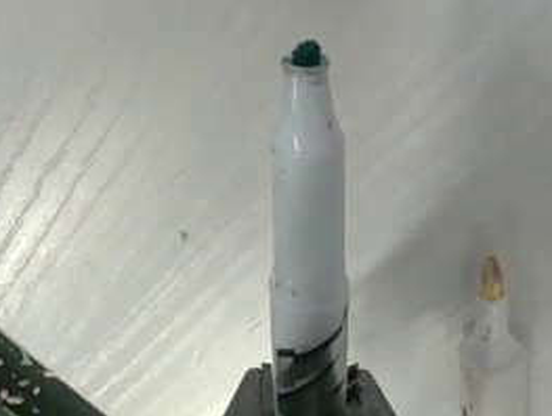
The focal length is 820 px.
Relative to the camera, the spot at (341, 110) sits at a depth of 0.140 meters.
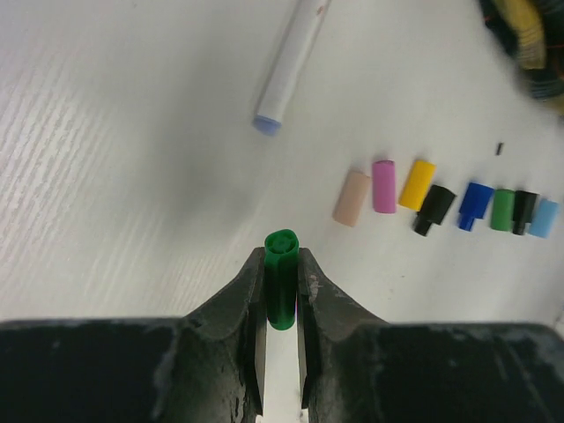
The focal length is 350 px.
Relative to the camera, the spot at (278, 17) sits at a depth of 0.158 meters.
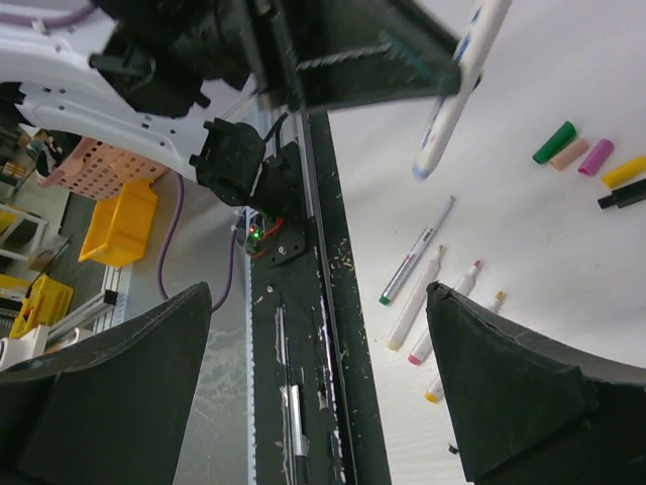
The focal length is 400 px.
Relative to the camera, the spot at (330, 359) sits at a depth of 0.421 meters.
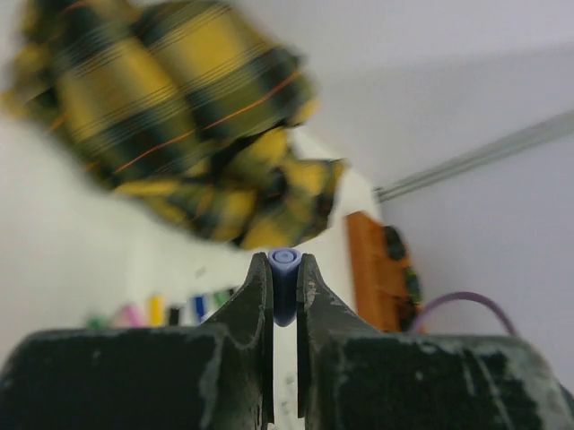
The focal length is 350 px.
Relative to the camera, the spot at (276, 351) sits at a depth of 0.489 meters.
